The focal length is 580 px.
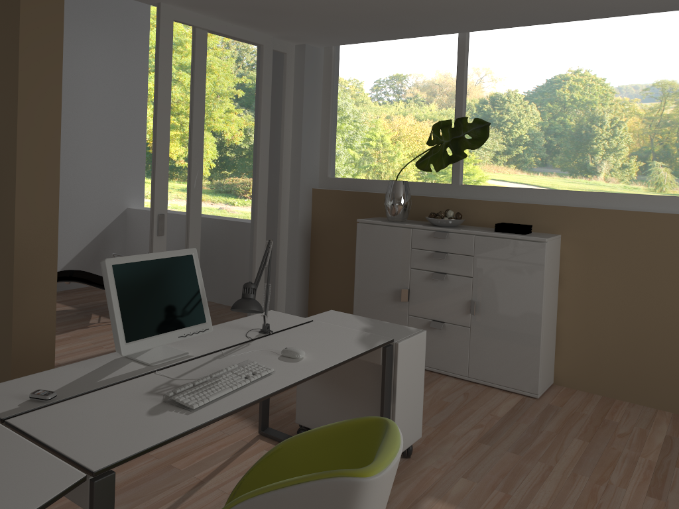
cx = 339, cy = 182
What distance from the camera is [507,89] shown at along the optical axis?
456cm

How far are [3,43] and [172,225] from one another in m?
1.63

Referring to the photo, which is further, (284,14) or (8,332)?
(284,14)

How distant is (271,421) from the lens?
3.45m

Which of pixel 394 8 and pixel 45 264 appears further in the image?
pixel 394 8

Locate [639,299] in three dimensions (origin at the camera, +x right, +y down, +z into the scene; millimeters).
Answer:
(2020, 787, 3929)

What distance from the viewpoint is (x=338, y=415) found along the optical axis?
3.05 metres

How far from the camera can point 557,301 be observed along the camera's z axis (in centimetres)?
423

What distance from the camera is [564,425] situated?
3.56 metres

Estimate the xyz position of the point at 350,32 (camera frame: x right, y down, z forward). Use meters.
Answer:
(0.09, -1.23, 4.81)

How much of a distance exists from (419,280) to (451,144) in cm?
107

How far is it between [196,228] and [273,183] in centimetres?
99

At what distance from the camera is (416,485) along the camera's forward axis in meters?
2.82

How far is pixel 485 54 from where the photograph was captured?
4659 millimetres

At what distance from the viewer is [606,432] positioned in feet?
11.4

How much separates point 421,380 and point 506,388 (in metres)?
1.30

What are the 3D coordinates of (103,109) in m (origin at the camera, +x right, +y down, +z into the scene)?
(-2.76, -0.85, 6.84)

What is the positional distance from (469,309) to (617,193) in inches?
51.9

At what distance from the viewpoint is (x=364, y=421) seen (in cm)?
170

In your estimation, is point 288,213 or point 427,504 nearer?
point 427,504

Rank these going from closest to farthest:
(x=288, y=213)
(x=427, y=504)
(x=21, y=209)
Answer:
1. (x=427, y=504)
2. (x=21, y=209)
3. (x=288, y=213)

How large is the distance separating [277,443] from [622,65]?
3.35 m

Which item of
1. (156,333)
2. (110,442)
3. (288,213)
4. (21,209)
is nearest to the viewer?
(110,442)
